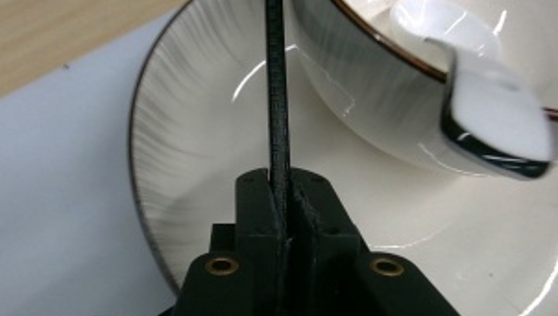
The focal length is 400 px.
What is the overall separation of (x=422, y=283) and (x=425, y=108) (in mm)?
44

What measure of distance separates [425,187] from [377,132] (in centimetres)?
4.9

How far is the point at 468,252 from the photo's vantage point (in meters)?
0.146

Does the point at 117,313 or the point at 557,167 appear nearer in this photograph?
the point at 117,313

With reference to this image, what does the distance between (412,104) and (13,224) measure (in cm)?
13.4

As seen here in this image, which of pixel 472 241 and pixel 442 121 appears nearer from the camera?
pixel 442 121

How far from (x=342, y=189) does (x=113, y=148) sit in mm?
89

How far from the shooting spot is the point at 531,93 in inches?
2.95

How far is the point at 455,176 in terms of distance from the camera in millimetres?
160

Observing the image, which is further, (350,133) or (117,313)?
(350,133)

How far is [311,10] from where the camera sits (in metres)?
0.107

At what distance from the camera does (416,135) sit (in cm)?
11.0

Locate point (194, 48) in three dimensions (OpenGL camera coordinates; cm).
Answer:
(-3.1, 4.0, -14.9)

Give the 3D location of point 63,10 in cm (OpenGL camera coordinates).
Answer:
(-11.4, 7.8, -20.5)

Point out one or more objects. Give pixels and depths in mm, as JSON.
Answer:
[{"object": "white ceramic spoon", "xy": [490, 95], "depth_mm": 71}, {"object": "thin black chopstick", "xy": [276, 76], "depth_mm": 100}]

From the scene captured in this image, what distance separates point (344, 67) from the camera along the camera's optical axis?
107 millimetres

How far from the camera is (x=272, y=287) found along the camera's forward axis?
75mm

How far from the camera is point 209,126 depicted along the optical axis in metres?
0.148
